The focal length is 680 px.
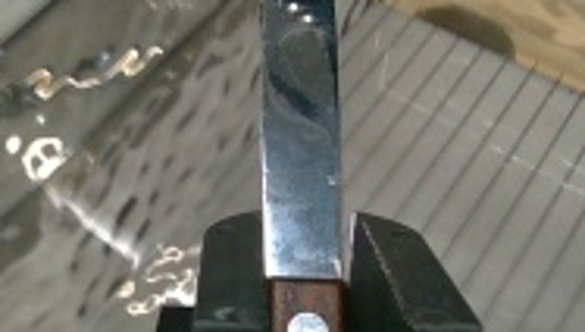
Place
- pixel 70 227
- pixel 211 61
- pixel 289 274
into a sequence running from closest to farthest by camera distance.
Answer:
pixel 289 274 < pixel 70 227 < pixel 211 61

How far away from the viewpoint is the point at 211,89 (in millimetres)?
203

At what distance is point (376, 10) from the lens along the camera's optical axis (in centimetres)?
28.7

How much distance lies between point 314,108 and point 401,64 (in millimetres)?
173

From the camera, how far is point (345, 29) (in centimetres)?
27.9

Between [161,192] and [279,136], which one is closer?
[279,136]

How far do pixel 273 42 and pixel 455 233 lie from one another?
0.136m

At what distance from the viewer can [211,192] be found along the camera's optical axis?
23.8cm

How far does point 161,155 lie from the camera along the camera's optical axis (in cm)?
19.6

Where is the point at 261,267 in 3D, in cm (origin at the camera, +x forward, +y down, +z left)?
(8.6, 1.3, 0.4)

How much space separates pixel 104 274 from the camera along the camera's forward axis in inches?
7.93

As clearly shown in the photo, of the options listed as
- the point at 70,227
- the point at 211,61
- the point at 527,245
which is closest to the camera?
the point at 70,227

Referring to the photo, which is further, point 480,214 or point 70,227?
point 480,214

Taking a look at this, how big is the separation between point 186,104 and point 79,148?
0.044 metres

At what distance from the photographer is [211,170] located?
232mm

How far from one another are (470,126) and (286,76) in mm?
159

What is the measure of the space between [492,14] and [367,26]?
0.161 ft

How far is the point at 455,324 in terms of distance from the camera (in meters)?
0.073

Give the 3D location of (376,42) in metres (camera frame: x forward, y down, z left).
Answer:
(0.277, -0.048, -0.033)

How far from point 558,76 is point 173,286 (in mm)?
167

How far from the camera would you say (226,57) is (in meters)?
0.204

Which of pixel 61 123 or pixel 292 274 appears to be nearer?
pixel 292 274

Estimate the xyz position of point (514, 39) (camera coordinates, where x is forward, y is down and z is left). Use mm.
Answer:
(280, -49, -87)
